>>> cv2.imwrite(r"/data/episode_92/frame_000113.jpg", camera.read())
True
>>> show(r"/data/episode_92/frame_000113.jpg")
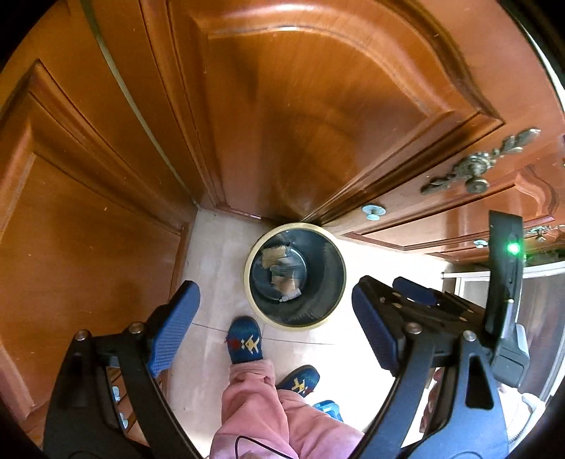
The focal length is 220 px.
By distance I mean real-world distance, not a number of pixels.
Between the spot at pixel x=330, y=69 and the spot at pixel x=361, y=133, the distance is seven centimetres.
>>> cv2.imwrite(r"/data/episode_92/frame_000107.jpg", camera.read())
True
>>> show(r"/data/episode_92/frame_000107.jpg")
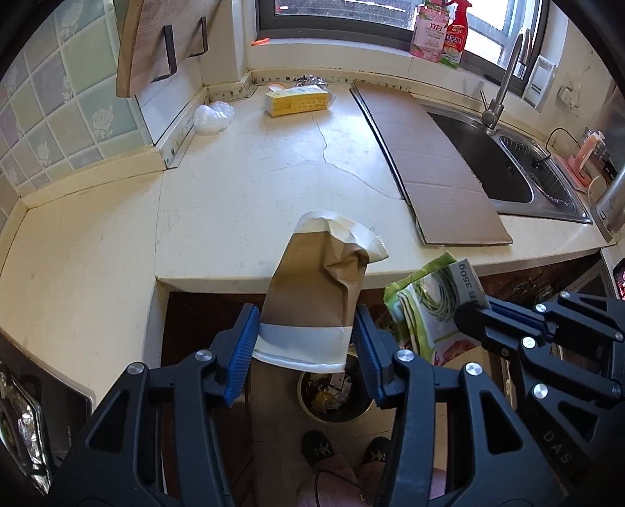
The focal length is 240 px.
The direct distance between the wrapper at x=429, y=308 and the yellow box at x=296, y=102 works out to forty-three centimetres.
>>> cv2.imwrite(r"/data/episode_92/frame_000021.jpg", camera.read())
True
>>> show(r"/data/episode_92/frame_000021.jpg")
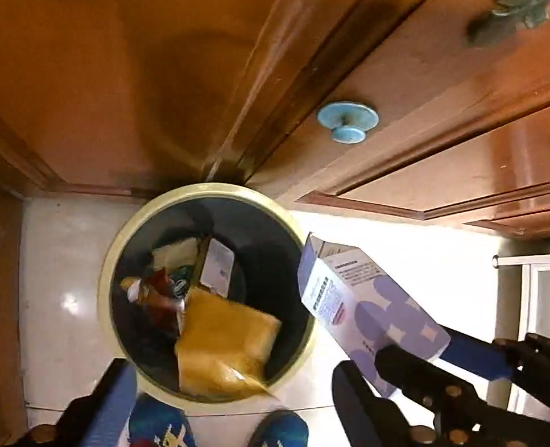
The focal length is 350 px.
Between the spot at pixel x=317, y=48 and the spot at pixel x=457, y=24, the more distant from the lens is the spot at pixel x=317, y=48.
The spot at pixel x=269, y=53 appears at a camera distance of sixteen centimetres.
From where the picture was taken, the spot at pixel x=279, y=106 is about twenty-one centimetres away.
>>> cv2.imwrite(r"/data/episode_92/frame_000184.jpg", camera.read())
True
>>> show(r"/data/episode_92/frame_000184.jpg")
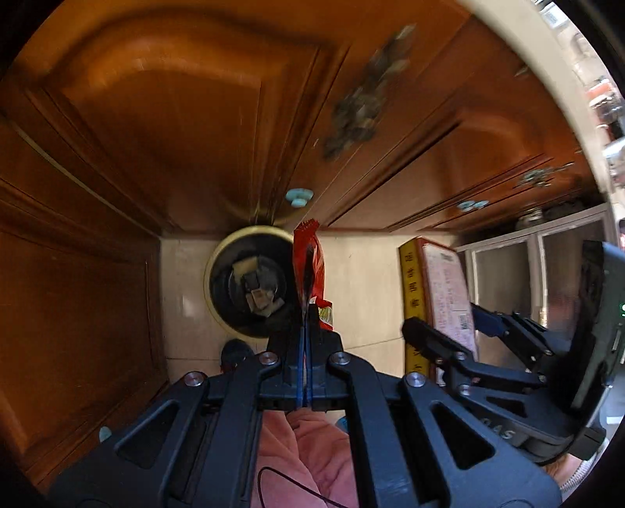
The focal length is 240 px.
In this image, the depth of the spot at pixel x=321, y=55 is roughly twelve centimetres.
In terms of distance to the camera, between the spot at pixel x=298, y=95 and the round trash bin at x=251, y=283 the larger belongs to the round trash bin at x=251, y=283.
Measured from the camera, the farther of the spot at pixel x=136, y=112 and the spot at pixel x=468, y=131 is the spot at pixel x=468, y=131.
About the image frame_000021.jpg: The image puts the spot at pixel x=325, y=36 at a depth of fourteen centimetres.
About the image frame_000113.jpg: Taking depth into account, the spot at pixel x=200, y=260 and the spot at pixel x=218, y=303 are fifteen centimetres apart.
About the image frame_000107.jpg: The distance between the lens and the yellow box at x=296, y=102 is forty centimetres.
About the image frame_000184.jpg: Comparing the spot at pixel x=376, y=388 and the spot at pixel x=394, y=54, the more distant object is the spot at pixel x=394, y=54.
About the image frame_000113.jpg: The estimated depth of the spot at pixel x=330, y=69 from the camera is eleven centimetres.
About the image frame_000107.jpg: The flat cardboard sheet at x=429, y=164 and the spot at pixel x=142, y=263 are forty-four centimetres apart.
